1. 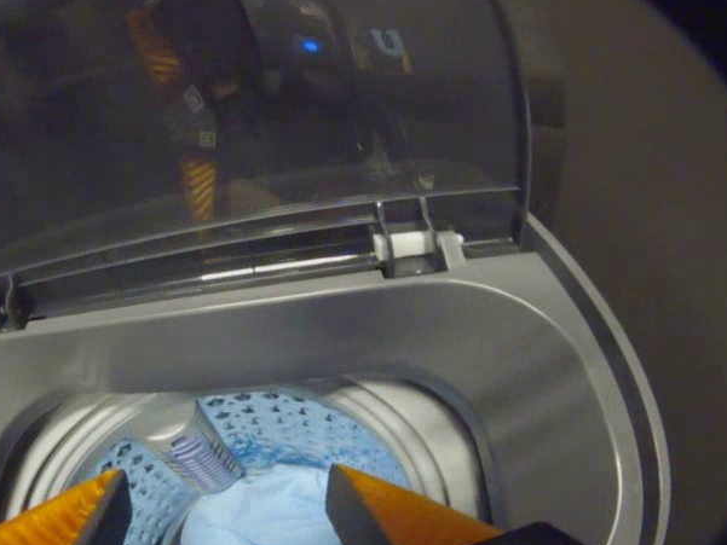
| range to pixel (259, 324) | 180 mm |
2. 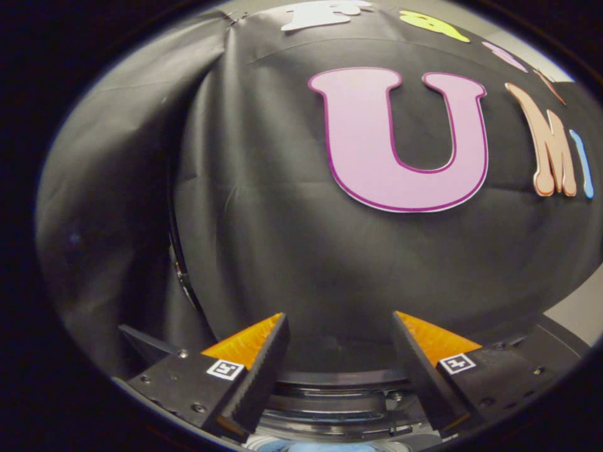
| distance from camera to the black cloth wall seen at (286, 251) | 344 mm |
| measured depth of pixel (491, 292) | 264 mm |
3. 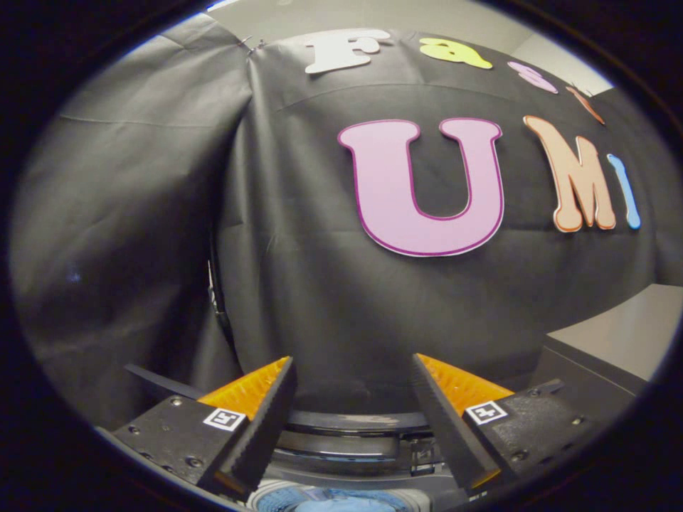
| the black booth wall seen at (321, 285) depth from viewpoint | 346 mm |
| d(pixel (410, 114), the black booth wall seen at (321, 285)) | 374 mm |
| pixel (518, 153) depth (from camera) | 298 mm |
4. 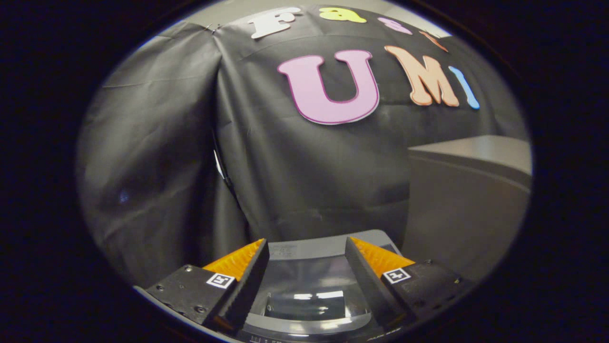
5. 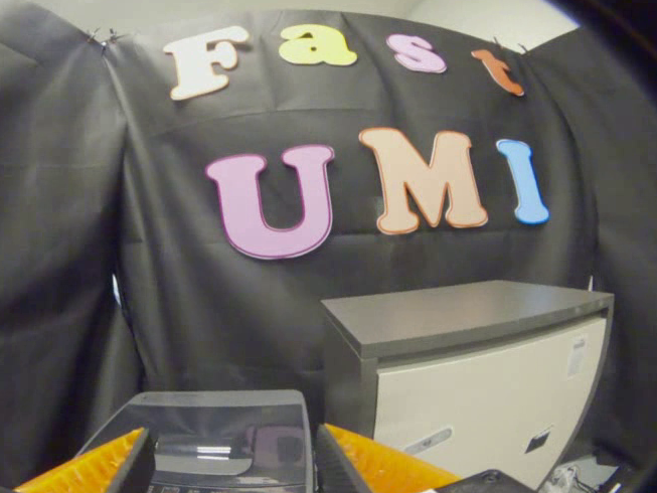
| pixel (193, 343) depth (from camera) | 640 mm |
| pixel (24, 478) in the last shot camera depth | 218 mm |
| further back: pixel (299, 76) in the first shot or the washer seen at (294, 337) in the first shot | the washer seen at (294, 337) in the first shot |
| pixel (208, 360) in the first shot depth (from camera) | 185 mm |
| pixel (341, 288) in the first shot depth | 181 mm |
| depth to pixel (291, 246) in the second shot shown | 341 mm |
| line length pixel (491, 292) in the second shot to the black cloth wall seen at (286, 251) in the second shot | 428 mm |
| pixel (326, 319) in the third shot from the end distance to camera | 343 mm |
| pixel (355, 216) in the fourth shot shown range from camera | 380 mm |
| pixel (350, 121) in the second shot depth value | 288 mm |
